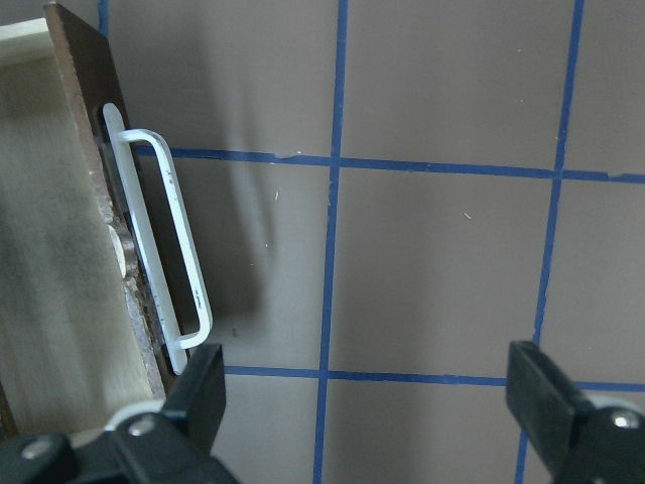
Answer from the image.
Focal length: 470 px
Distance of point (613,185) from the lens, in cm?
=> Maybe 50.2 centimetres.
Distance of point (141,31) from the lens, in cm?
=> Maybe 46.5 centimetres.
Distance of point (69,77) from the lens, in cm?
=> Maybe 29.1 centimetres.
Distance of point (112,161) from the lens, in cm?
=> Maybe 31.8 centimetres.
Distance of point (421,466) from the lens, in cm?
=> Maybe 55.1 centimetres.
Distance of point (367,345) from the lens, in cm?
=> Maybe 52.5 centimetres.
